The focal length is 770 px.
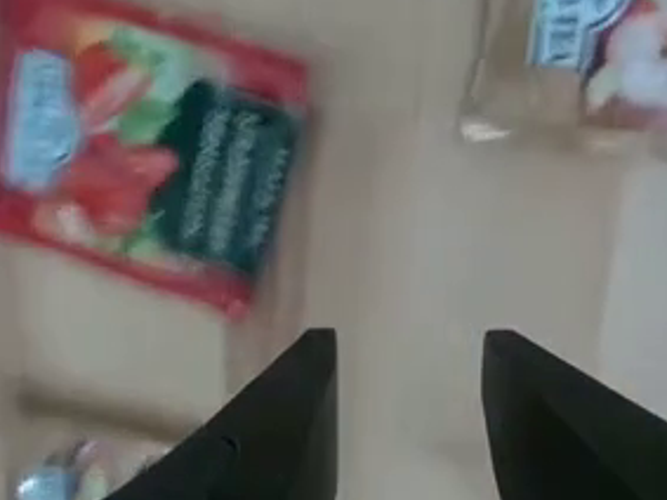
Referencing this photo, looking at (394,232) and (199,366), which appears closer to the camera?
(394,232)

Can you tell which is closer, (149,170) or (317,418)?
(317,418)

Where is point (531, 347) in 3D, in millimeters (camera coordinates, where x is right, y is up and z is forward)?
(26, -13, 100)

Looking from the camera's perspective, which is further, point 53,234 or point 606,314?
point 53,234

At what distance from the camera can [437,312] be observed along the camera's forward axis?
17.5cm

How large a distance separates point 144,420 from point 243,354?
0.035 m

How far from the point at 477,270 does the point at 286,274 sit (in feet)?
0.144

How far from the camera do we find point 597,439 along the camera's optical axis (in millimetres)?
72

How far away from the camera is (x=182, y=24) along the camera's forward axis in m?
0.165

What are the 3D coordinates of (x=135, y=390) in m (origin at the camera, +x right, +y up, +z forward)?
(-0.051, -0.036, 0.199)

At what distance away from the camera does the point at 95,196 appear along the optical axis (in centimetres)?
18.1

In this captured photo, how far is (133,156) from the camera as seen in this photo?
6.87 inches

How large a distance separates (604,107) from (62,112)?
4.66 inches

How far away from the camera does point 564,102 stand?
5.90 inches

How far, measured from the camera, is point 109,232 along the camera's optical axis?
7.22 inches

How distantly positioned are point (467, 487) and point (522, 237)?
6.5 centimetres

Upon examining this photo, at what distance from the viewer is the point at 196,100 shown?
0.550 ft

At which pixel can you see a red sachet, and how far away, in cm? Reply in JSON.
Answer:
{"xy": [140, 168], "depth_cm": 17.5}
